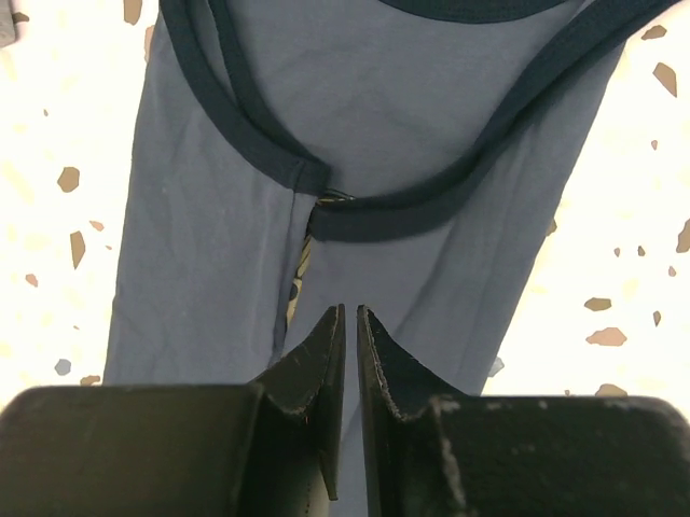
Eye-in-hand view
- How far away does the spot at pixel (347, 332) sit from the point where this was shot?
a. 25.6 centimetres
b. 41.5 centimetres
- a
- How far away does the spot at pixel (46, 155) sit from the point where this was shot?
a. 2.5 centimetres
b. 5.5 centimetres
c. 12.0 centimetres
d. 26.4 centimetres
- d
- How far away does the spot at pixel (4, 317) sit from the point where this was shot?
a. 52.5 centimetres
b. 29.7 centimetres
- b
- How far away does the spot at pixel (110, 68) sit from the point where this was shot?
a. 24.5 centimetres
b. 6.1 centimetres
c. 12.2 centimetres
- a
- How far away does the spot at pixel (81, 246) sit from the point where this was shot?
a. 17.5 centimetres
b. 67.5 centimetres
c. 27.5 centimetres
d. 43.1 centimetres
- c
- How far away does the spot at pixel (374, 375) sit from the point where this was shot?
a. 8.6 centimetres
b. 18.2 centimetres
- a
